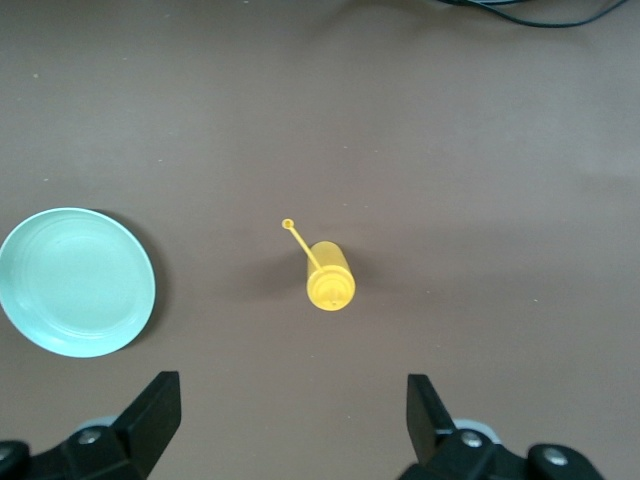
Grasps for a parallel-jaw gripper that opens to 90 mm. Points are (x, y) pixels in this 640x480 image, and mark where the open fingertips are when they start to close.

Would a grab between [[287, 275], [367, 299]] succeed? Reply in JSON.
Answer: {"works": true}

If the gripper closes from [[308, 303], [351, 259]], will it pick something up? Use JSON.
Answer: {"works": true}

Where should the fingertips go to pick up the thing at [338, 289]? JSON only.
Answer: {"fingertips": [[294, 263], [362, 298]]}

